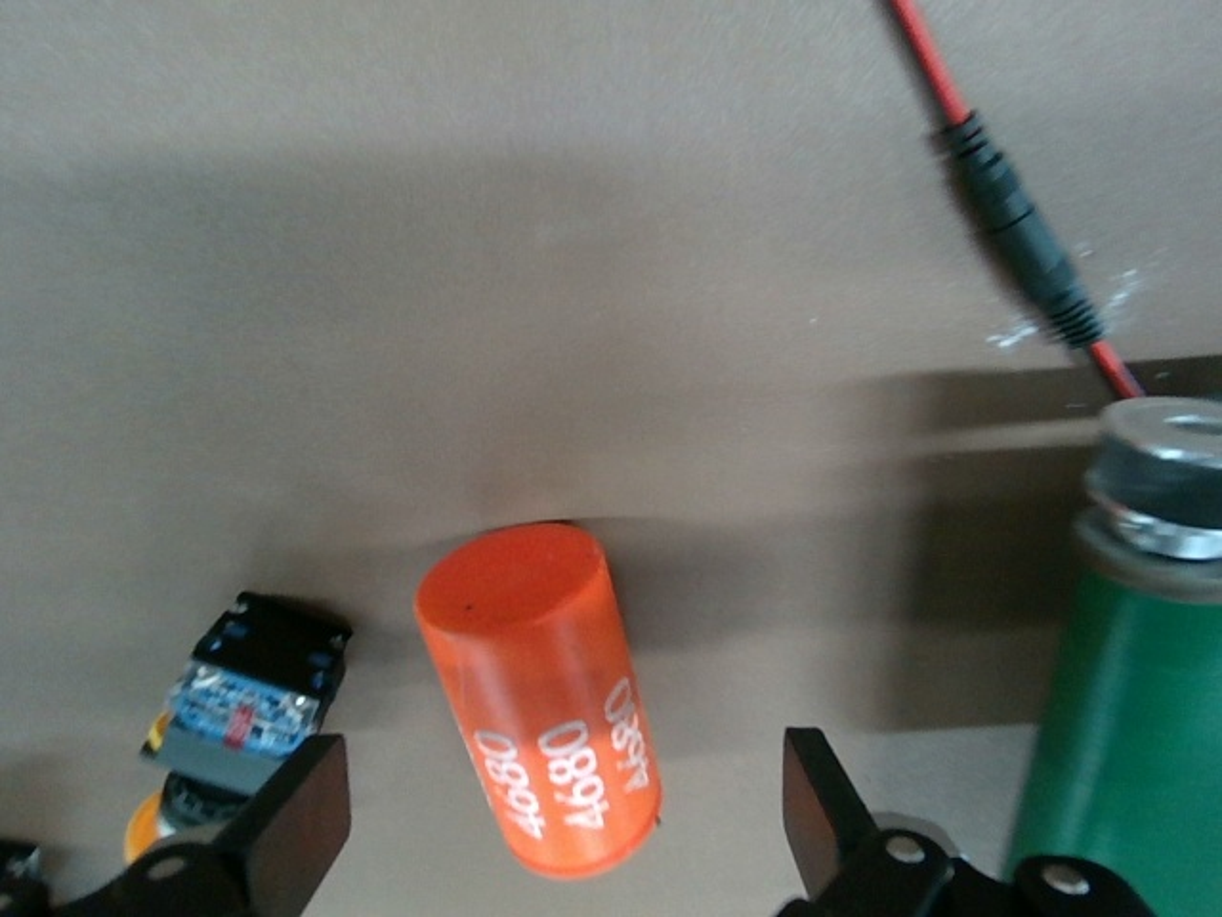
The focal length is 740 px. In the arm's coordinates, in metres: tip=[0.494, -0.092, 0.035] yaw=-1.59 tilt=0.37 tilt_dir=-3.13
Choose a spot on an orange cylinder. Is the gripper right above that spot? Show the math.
Orange cylinder: pixel (541, 698)
Spot straight below the gripper: (571, 724)
Gap right in the picture ≈ -0.006 m
Gap up in the picture ≈ 0.008 m
Picture right, in the arm's axes = (cos(yaw), sin(yaw)) = (cos(-1.59), sin(-1.59)) = (-0.019, -1.000)
Picture up, in the arm's axes = (-sin(yaw), cos(yaw)) = (1.000, -0.019)
Move = gap right · picture right + gap up · picture up = -0.006 · (-0.019, -1.000) + 0.008 · (1.000, -0.019) = (0.008, 0.006) m
Target = tip + move = (0.494, -0.092) + (0.008, 0.006) = (0.502, -0.086) m
Distance to move = √(0.008² + 0.006²) = 0.010 m
Lined up (within 0.02 m)? 0.010 < 0.02, so yes
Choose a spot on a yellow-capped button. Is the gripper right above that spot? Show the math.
Yellow-capped button: pixel (239, 709)
Spot straight below the gripper: (571, 724)
Gap right in the picture ≈ -0.084 m
Gap up in the picture ≈ -0.007 m (as if seen from straight overhead; perspective puts the point's pixel above the landing spot)
Picture right, in the arm's axes = (cos(yaw), sin(yaw)) = (cos(-1.59), sin(-1.59)) = (-0.019, -1.000)
Picture up, in the arm's axes = (-sin(yaw), cos(yaw)) = (1.000, -0.019)
Move = gap right · picture right + gap up · picture up = -0.084 · (-0.019, -1.000) + (-0.007) · (1.000, -0.019) = (-0.005, 0.084) m
Target = tip + move = (0.494, -0.092) + (-0.005, 0.084) = (0.489, -0.008) m
Distance to move = √((-0.005)² + 0.084²) = 0.084 m
Lined up (within 0.02 m)? 0.084 ≥ 0.02, so no
